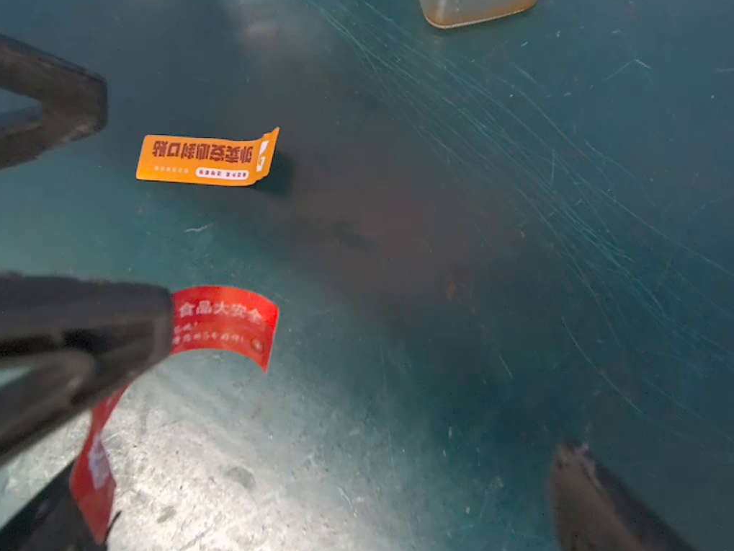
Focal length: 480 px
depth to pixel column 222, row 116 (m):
0.22
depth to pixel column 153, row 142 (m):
0.22
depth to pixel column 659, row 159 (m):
0.21
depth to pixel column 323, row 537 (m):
0.20
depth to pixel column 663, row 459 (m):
0.20
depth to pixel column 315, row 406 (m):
0.21
